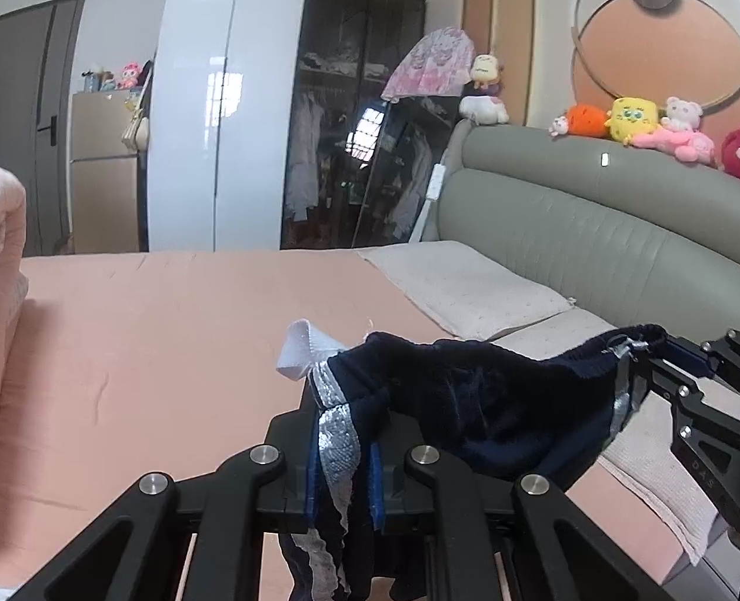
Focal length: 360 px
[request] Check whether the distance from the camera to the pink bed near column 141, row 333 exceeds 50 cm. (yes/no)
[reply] yes
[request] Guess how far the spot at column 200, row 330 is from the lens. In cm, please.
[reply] 69.9
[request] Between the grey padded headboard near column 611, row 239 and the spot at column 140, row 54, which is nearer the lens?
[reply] grey padded headboard near column 611, row 239
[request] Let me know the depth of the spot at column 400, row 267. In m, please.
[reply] 1.149
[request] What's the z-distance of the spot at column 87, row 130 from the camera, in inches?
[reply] 50.0
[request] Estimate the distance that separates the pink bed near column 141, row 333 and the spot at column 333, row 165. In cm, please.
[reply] 157.5
